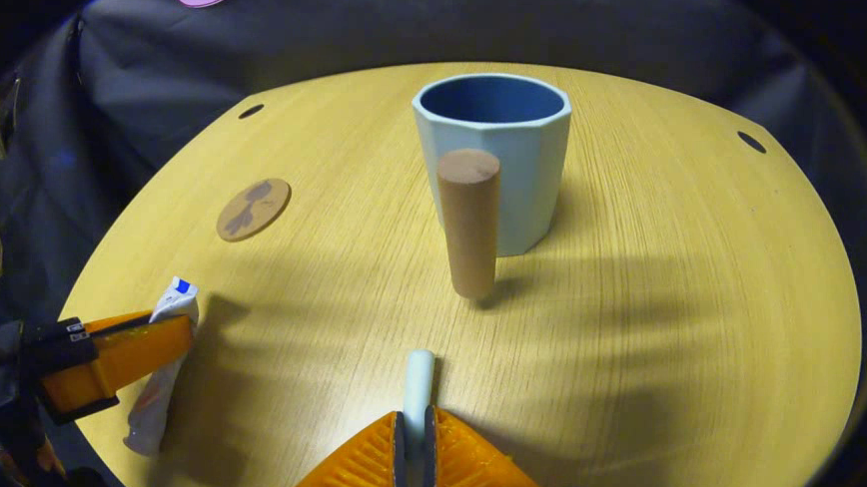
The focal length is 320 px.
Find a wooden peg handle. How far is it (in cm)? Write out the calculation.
Pixel: (468, 217)
Endpoints: (443, 225), (497, 225)
Span in pixels = 497 - 443 = 54 px
Actual span ≈ 1.9 cm
Depth = focal length × actual span / span in pixels = 320 × 1.9 / 54 = 11.3 cm
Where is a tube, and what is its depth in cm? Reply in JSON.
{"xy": [157, 385], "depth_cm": 15.3}
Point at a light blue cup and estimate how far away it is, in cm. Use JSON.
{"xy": [530, 177], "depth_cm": 12.9}
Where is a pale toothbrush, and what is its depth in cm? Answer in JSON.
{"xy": [419, 378], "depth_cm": 14.5}
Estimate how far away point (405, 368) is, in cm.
16.2
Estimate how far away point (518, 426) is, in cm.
13.4
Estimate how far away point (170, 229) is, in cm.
29.5
